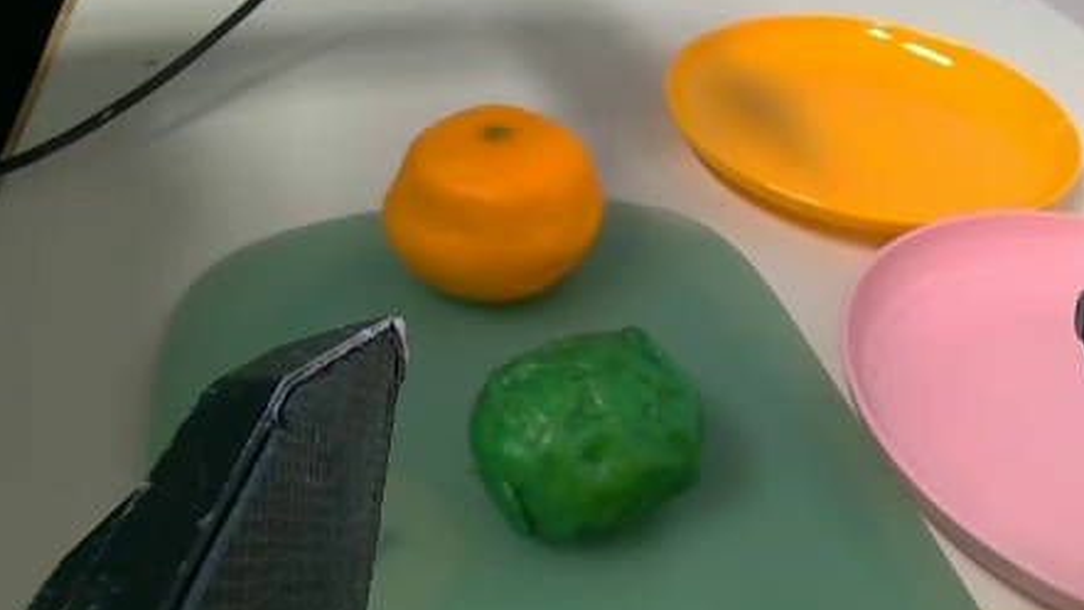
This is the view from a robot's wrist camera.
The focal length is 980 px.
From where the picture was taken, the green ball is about 9.6in away.
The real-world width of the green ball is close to 2.3in.
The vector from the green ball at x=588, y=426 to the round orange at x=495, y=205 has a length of 3.6in.
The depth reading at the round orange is 12.0in.
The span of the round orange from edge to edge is 2.6in.
